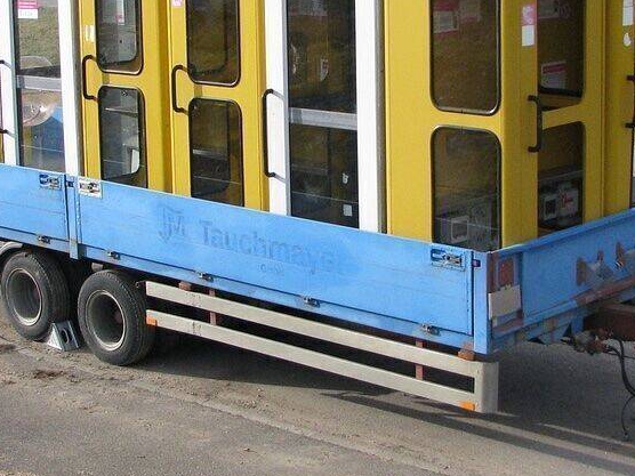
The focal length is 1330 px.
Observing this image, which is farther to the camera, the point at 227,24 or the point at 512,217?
the point at 227,24

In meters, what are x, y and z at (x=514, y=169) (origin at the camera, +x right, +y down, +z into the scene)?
(1.06, -0.37, 7.20)

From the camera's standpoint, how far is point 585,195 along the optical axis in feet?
26.1

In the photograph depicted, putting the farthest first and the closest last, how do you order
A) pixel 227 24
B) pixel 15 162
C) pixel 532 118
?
pixel 15 162, pixel 227 24, pixel 532 118

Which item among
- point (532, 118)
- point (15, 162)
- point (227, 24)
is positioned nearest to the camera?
point (532, 118)

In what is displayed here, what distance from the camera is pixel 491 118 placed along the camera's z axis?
23.6ft

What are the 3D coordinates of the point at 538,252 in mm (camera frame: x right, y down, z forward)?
(1204, 81, 7290)

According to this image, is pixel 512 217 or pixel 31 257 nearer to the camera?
pixel 512 217

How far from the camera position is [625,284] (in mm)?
7980

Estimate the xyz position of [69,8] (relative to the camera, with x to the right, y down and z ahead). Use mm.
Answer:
(-1806, -1669, 9634)

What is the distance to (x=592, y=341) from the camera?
25.6 feet

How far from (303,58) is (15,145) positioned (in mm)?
3200

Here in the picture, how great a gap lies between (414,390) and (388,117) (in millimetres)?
1589

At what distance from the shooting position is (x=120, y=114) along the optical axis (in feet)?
31.2

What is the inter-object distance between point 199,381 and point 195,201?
146cm

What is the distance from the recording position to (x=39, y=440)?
8.00m

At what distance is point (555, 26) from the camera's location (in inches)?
301

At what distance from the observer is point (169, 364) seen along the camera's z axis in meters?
9.68

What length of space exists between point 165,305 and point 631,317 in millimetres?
3302

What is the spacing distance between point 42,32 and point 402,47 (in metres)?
3.56

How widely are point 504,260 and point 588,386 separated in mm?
2169

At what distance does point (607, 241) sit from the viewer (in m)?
7.83
